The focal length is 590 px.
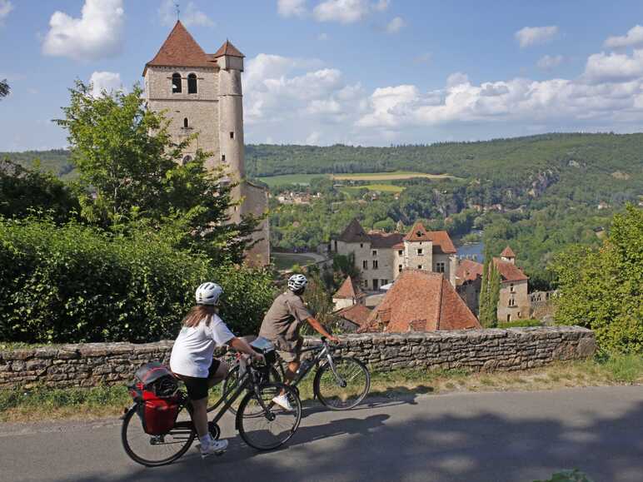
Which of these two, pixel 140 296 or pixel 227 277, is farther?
pixel 227 277

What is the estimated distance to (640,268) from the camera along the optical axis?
18.2 m

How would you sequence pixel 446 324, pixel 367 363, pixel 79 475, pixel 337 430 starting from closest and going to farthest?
pixel 79 475 < pixel 337 430 < pixel 367 363 < pixel 446 324

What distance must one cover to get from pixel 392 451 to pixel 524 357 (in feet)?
13.5

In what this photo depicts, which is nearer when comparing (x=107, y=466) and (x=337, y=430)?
(x=107, y=466)

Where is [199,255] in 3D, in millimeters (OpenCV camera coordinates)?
(-2557, 297, 12453)

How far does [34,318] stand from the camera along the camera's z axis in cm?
881

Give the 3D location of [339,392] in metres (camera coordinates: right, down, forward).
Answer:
(0.22, 1.86, 7.30)

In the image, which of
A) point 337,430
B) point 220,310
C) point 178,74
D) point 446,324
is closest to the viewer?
point 337,430

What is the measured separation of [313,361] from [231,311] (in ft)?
14.6

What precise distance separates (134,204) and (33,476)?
45.1 feet

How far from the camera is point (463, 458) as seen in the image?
5.70 meters

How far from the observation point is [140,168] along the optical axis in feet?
60.1

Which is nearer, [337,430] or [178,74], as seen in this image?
[337,430]

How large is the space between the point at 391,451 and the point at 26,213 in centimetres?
1484

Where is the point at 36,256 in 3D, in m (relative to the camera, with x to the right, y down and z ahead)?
(-4.26, 0.24, 8.88)

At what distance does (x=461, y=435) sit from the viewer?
6.26m

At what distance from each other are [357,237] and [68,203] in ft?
189

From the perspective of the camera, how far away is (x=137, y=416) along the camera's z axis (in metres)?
5.34

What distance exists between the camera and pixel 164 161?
1892 centimetres

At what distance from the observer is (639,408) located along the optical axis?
7.30m

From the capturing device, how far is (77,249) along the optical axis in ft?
30.4

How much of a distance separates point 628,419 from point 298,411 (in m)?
3.91
